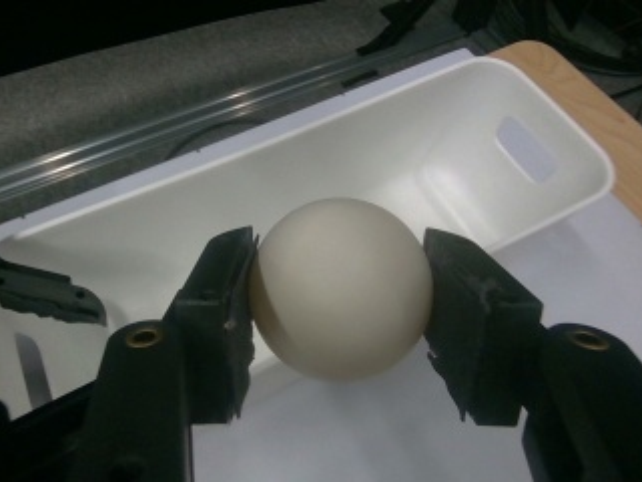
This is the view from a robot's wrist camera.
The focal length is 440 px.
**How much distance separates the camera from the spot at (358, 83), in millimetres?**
1263 mm.

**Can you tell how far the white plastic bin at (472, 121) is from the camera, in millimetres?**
270 mm.

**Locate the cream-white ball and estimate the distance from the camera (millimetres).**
(342, 286), 84 mm

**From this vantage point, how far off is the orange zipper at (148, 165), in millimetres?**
Not in this picture.

